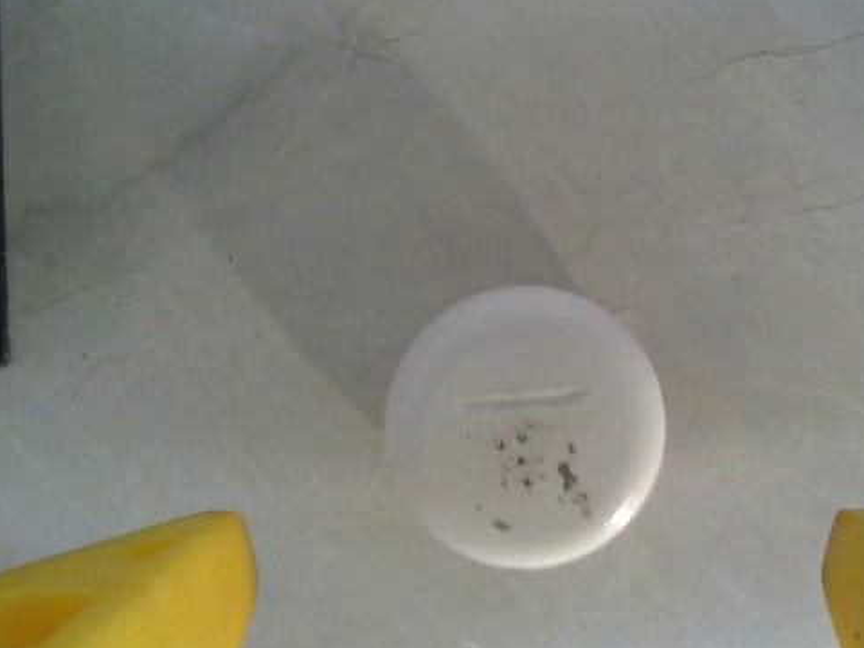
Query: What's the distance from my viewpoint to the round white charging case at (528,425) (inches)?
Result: Around 4.6 in.
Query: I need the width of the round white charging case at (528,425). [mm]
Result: That'd be about 48 mm.
